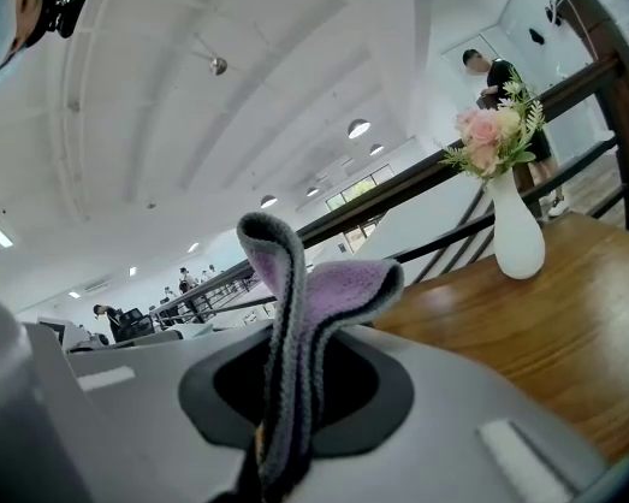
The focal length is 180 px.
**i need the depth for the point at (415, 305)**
0.47 metres

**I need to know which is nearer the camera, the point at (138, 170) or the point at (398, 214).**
the point at (398, 214)

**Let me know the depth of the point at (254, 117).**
3.28 metres

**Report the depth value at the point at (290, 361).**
0.07 metres

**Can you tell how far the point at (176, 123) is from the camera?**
2.34 metres

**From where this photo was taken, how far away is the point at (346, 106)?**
3.81 metres

